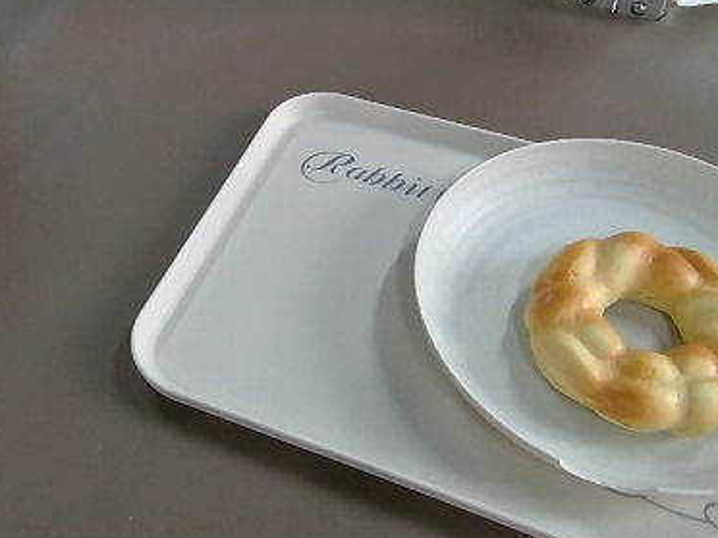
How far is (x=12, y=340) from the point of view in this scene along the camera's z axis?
1.391ft

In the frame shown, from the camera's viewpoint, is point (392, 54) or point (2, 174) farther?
point (392, 54)

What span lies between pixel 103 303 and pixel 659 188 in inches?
11.58

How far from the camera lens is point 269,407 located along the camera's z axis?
15.99 inches

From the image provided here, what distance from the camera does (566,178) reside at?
0.49 meters

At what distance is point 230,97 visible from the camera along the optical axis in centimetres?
54.2

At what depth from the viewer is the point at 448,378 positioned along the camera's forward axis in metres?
0.42

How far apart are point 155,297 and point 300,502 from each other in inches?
4.75

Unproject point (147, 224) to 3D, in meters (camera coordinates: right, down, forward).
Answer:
(-0.114, -0.024, 0.474)

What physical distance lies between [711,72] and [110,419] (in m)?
0.42

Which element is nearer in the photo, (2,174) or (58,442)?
(58,442)

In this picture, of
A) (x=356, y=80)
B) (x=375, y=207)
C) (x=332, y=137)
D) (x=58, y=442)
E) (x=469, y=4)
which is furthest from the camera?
(x=469, y=4)

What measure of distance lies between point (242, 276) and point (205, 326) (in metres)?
0.04

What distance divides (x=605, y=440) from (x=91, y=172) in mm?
303

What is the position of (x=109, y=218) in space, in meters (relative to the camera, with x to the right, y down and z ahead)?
(-0.136, -0.027, 0.475)

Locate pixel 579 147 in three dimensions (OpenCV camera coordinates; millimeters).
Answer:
(117, -65, 485)

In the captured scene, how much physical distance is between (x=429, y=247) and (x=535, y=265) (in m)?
0.06

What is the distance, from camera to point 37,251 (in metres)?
0.46

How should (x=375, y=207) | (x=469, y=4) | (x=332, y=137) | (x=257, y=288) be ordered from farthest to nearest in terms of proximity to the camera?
(x=469, y=4) > (x=332, y=137) > (x=375, y=207) > (x=257, y=288)

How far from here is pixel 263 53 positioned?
0.57 metres

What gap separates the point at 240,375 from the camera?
1.366 ft

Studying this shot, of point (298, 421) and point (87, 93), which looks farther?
point (87, 93)

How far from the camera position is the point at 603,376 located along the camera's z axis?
0.39 m
